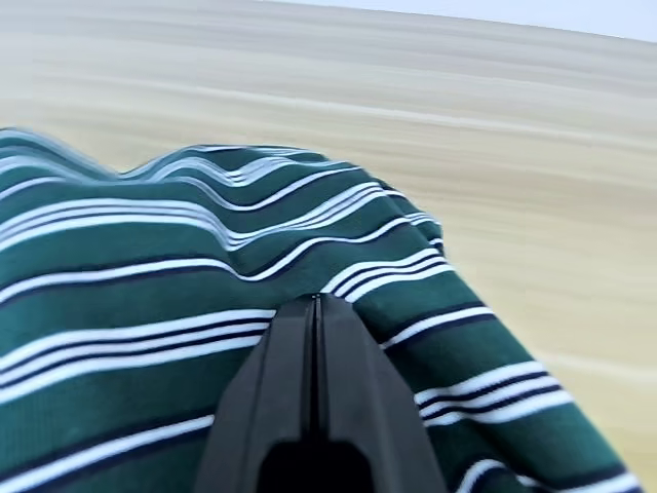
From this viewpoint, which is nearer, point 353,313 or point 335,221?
point 353,313

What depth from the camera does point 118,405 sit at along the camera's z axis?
8.4cm

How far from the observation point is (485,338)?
0.10 metres

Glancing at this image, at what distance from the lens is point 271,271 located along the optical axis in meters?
0.11

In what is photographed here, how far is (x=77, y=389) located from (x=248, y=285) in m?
0.05

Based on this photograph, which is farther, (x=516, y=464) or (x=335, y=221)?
(x=335, y=221)

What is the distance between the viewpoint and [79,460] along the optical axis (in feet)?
0.25

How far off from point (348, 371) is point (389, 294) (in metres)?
0.04

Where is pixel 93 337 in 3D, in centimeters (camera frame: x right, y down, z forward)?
(-6.8, 2.1, 9.1)

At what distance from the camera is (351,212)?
0.13 metres

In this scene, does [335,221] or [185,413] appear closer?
[185,413]

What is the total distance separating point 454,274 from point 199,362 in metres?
0.09

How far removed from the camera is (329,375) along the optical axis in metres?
0.06

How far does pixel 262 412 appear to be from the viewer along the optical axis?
5.8 cm

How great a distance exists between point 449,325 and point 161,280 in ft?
0.30

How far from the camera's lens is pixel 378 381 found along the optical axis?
6.1cm

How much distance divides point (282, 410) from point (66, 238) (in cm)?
9.6

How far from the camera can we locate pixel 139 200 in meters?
0.11

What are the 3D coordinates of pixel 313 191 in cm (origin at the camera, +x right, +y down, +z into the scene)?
(-0.6, -3.3, 13.9)

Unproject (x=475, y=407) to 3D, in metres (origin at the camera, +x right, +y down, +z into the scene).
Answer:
(0.043, 0.042, 0.091)

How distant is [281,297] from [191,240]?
37mm
